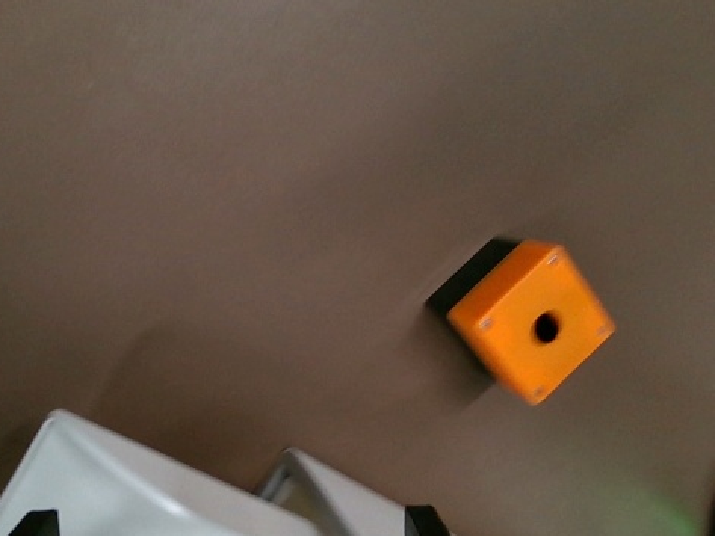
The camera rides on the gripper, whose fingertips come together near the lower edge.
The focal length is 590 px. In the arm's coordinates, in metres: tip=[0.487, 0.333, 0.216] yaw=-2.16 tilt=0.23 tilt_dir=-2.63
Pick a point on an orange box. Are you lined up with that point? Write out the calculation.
Orange box: at (531, 317)
Spot straight below the gripper: (180, 326)
Gap right in the image ≈ 0.211 m
Gap up in the image ≈ 0.006 m
Image right, in the arm's axes = (cos(yaw), sin(yaw)) = (cos(-2.16), sin(-2.16)) = (-0.556, -0.831)
Image up, in the arm's axes = (-sin(yaw), cos(yaw)) = (0.831, -0.556)
Move = gap right × image right + gap up × image up = 0.211 × (-0.556, -0.831) + 0.006 × (0.831, -0.556) = (-0.112, -0.179) m
New position = tip + move = (0.487, 0.333) + (-0.112, -0.179) = (0.375, 0.154) m
Length of the move = √((-0.112)² + (-0.179)²) = 0.211 m
Lined up (within 0.02 m)? 0.211 ≥ 0.02, so no
